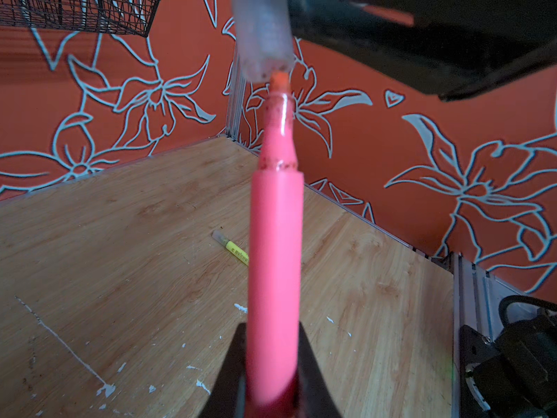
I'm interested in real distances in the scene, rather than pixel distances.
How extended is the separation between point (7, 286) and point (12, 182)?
21.6 centimetres

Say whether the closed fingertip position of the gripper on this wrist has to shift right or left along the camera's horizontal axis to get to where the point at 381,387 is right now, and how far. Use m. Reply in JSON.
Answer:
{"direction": "right", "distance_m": 0.144}

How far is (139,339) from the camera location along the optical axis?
0.290 metres

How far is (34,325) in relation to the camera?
26.9 centimetres

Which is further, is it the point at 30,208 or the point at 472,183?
the point at 472,183

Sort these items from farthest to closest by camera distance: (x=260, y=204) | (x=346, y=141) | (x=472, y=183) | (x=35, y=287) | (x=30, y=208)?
(x=346, y=141) > (x=472, y=183) > (x=30, y=208) > (x=35, y=287) > (x=260, y=204)

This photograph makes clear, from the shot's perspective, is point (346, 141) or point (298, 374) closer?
point (298, 374)

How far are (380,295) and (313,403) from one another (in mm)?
431

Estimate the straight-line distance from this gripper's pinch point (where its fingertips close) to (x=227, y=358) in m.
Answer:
0.020

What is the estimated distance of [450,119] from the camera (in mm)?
508

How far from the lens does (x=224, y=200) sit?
526 millimetres

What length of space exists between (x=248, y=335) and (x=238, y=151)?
2.232 feet

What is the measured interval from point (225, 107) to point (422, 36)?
767 millimetres

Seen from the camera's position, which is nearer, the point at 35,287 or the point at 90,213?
the point at 35,287

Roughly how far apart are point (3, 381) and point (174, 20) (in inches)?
24.16

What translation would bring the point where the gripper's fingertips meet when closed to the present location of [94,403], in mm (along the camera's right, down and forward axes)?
(-187, 142, 145)

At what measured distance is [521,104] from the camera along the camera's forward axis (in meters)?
0.448

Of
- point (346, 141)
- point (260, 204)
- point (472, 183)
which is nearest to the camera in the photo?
point (260, 204)

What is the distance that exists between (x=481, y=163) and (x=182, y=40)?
2.325 ft

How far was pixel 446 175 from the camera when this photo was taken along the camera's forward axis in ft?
1.817

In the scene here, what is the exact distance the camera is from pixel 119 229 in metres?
0.397

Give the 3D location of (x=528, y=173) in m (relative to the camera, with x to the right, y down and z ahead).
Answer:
(0.484, -0.066, 0.483)

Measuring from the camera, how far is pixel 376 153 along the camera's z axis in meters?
0.612

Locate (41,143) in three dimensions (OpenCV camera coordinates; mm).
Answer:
(-438, -113, 403)

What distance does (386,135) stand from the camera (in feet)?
1.914

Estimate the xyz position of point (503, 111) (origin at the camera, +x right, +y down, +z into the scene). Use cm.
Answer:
(42.4, -17.3, 46.4)

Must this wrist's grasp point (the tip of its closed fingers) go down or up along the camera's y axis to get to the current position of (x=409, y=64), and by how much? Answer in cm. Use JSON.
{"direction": "up", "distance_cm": 9.1}
